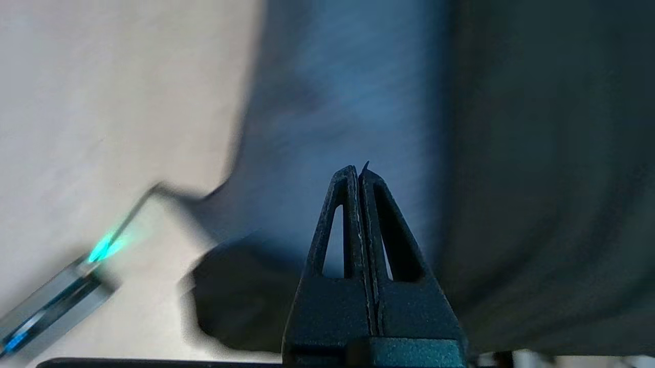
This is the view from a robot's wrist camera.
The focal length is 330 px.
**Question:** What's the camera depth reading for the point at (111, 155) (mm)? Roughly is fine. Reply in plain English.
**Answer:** The point at (111, 155) lies at roughly 688 mm from the camera.

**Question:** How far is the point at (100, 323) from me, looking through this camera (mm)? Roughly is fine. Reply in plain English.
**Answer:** Along the camera's viewing axis, the point at (100, 323) is 730 mm out.

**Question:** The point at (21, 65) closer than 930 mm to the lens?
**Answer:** yes

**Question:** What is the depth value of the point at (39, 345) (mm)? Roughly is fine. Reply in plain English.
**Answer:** In this image, the depth of the point at (39, 345) is roughly 669 mm.

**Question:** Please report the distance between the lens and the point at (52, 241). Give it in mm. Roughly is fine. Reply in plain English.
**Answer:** The point at (52, 241) sits 674 mm from the camera.

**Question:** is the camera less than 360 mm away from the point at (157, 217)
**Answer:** no

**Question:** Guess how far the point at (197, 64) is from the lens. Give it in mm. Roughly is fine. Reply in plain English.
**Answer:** The camera sees the point at (197, 64) at a depth of 705 mm.

